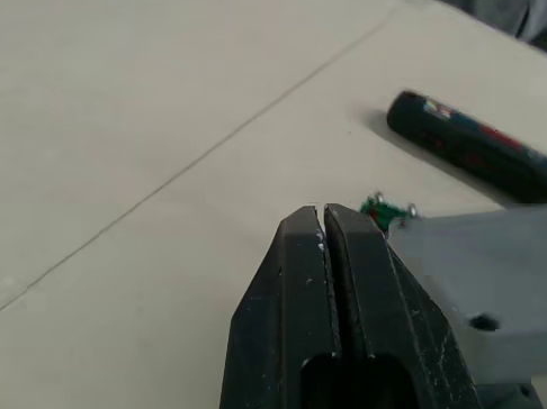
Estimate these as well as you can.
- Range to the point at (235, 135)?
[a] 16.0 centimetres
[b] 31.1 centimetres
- b
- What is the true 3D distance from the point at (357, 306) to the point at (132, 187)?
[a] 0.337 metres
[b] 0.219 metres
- b
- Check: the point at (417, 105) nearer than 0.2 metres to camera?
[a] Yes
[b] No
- b
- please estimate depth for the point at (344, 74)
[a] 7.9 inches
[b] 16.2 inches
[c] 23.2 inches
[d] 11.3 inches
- b
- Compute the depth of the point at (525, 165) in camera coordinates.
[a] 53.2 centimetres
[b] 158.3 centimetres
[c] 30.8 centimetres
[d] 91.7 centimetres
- c
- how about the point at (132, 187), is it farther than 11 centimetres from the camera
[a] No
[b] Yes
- b
